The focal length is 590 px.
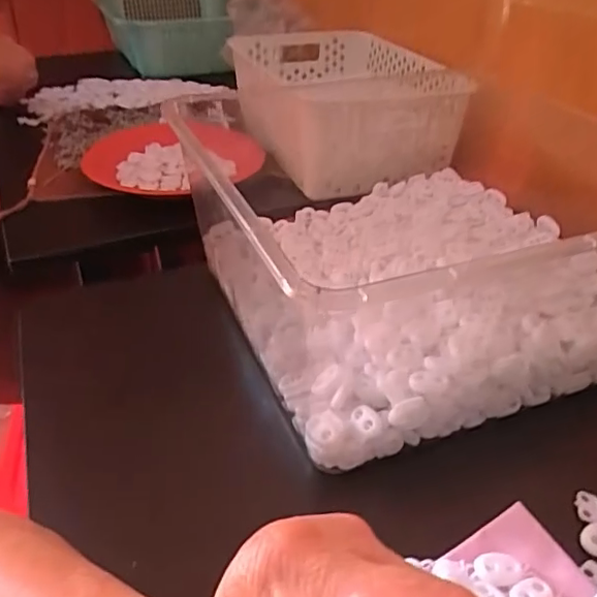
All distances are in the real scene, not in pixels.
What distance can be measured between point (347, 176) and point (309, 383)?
0.337m

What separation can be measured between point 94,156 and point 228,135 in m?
0.164

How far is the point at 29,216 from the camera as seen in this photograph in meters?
0.618

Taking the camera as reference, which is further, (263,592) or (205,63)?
(205,63)

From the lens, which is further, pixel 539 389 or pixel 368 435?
pixel 539 389

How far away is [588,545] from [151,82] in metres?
0.883

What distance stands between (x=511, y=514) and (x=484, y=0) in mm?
1137

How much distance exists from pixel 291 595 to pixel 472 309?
0.257 metres

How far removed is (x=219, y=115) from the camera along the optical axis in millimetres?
778

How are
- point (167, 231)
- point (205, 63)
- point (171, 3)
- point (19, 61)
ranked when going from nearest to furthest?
point (167, 231) → point (19, 61) → point (205, 63) → point (171, 3)

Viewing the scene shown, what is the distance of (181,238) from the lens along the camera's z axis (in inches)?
22.21

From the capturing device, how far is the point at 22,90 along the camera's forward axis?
2.599 feet

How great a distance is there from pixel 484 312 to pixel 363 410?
0.335 ft

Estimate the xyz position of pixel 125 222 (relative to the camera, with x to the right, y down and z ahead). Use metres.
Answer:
(-0.179, -0.078, 0.610)

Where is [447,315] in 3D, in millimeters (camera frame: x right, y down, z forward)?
(92, 11, 364)

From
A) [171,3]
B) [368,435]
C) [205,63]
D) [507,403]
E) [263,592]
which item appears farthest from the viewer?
[171,3]

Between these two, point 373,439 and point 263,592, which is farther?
point 373,439

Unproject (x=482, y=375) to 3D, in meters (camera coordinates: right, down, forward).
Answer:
(0.105, 0.044, 0.335)

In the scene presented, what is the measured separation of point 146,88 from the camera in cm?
92.3

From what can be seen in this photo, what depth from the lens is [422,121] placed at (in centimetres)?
61.3

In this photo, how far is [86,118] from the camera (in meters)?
0.797

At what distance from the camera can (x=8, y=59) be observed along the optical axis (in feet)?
2.648

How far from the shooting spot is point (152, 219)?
60.2 centimetres
